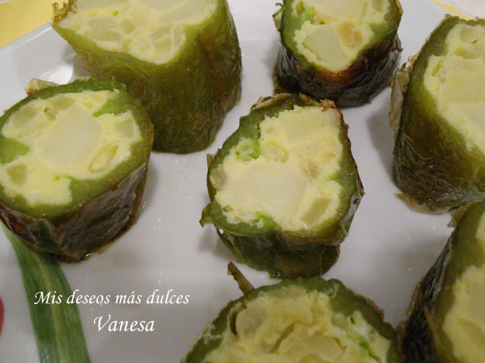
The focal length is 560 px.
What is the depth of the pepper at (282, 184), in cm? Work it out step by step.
Opposite edges: (282, 92), (282, 278)
True span: about 7.2 cm
Span in the image = 278 - 92 = 186 px
Distance from the camera = focal length * true span / span in the image = 560 * 7.2 / 186 = 21.7 cm
